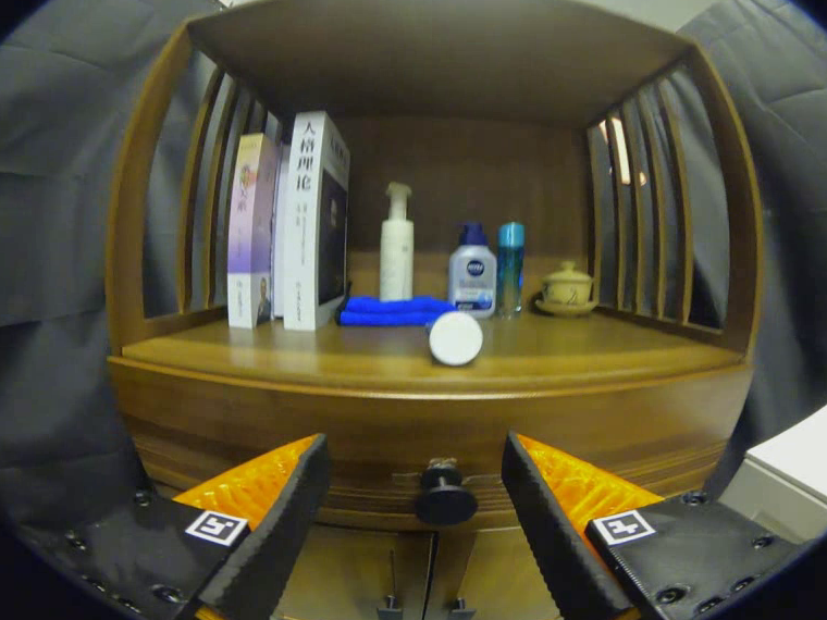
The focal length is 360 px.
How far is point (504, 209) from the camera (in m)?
0.542
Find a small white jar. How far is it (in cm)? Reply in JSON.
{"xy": [456, 338], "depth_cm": 23.7}
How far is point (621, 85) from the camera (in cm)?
33.4
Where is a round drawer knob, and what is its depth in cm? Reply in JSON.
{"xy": [444, 501], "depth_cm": 16.5}
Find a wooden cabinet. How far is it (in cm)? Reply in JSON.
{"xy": [426, 417], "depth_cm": 20.5}
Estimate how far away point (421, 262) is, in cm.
54.7
